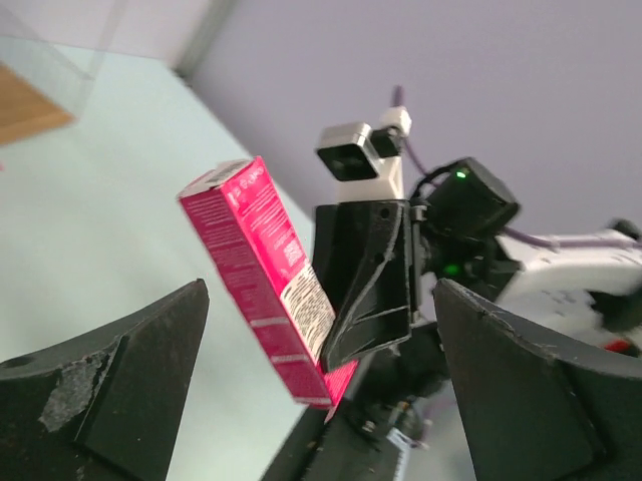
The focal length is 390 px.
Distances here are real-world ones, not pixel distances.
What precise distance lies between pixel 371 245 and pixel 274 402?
303 mm

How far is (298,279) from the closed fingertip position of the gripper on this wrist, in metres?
0.084

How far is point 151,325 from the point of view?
103 mm

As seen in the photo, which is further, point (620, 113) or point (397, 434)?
point (620, 113)

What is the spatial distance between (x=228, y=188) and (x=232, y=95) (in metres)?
0.797

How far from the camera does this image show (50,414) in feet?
0.216

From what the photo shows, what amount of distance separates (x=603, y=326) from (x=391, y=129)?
401mm

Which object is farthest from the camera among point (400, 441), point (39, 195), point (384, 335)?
point (400, 441)

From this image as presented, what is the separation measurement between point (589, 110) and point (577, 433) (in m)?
0.773

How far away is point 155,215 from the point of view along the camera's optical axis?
0.554 m

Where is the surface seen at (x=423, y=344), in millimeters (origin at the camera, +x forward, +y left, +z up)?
(554, -141, -143)

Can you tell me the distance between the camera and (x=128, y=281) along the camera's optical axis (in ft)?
1.510

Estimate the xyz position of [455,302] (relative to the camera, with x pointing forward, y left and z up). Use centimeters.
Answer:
(12.5, -4.2, -1.9)

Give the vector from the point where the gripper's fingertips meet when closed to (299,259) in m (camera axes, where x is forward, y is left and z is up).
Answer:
(0.085, 0.013, 0.008)

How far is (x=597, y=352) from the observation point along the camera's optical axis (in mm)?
79

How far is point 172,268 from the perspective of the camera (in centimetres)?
51.5

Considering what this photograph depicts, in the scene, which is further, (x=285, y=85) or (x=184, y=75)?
(x=184, y=75)

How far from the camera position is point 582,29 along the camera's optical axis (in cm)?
63.3

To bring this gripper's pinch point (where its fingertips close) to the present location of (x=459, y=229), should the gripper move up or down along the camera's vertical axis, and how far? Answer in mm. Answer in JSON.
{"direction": "up", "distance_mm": 30}

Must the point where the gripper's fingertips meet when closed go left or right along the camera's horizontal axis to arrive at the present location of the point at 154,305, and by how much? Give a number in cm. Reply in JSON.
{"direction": "left", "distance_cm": 5.0}

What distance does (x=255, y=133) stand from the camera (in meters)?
0.910

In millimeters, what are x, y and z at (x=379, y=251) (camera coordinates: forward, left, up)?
(280, -39, -5)

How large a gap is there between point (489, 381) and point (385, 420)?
539 millimetres

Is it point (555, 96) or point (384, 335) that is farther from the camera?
point (555, 96)

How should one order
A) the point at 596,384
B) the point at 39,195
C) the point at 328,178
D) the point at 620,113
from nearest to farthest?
the point at 596,384 < the point at 39,195 < the point at 620,113 < the point at 328,178

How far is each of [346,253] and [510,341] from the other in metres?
0.211

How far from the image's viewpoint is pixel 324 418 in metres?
0.531
